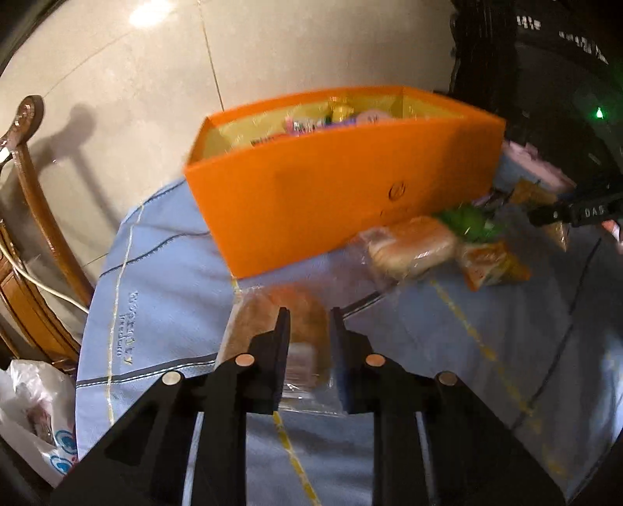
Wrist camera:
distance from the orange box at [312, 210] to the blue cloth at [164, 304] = 17 centimeters
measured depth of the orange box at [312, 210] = 18 centimeters
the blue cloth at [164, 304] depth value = 21 centimeters
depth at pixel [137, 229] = 31 centimeters
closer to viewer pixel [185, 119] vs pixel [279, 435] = pixel [279, 435]
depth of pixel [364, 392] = 7 centimeters
